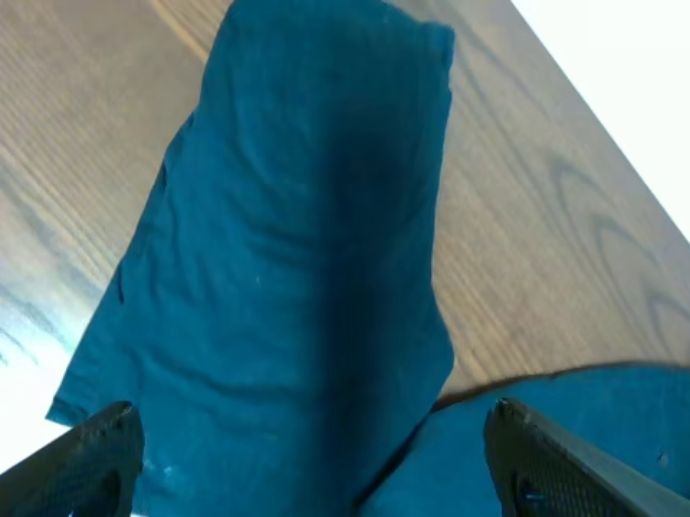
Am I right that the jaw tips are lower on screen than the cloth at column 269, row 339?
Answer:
yes
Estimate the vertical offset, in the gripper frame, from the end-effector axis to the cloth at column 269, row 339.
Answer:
down by 0.167 m
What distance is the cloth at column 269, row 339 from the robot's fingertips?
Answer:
0.312 m
